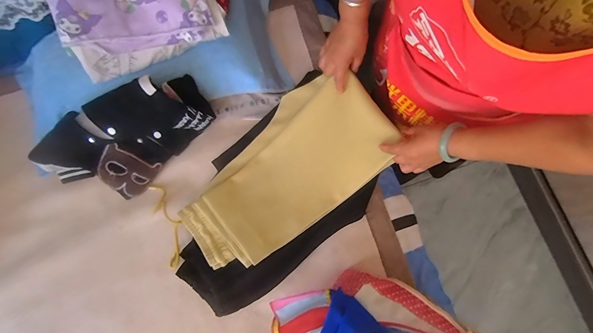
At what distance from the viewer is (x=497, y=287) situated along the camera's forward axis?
115.0 cm

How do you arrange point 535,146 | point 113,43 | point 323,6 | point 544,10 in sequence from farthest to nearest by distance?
1. point 323,6
2. point 113,43
3. point 535,146
4. point 544,10

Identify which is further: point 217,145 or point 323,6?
point 323,6

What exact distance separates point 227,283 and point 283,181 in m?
0.25

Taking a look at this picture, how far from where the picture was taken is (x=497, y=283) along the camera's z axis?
115.4 cm

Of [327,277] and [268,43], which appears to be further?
[268,43]

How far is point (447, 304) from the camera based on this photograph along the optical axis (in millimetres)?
689

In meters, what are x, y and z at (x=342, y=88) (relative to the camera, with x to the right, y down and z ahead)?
(0.092, -0.158, 0.620)

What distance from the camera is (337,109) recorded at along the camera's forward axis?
0.64 meters

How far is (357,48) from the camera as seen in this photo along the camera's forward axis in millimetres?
555

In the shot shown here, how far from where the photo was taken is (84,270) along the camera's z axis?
2.295ft

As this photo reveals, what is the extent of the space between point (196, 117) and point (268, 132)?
162 mm

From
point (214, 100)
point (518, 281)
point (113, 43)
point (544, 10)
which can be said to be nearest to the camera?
point (544, 10)

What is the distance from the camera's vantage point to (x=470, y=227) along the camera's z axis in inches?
45.64

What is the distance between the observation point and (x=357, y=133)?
2.096 ft

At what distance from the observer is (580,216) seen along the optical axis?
1008 millimetres

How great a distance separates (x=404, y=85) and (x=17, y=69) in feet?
3.07

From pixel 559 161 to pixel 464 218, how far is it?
3.023 ft

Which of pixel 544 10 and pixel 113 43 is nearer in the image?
pixel 544 10

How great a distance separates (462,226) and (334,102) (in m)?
0.84

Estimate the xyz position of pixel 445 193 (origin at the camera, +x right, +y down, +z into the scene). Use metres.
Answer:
(0.592, 0.106, 1.224)

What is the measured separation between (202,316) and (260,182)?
323 millimetres

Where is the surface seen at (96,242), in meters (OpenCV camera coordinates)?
(-0.462, 0.176, 0.708)
